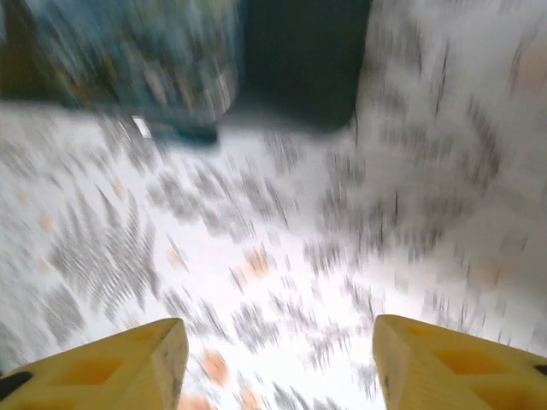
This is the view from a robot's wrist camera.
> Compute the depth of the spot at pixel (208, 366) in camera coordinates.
Approx. 18.9 cm
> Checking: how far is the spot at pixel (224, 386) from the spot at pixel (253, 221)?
Approx. 9.5 cm
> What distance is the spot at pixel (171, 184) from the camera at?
Approx. 20.1 cm
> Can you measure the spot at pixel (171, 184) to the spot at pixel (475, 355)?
Approx. 17.4 cm
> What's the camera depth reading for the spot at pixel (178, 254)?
Approx. 20.0 cm
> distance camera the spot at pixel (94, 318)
Approx. 25.9 cm
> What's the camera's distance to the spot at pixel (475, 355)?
Approx. 7.1 cm
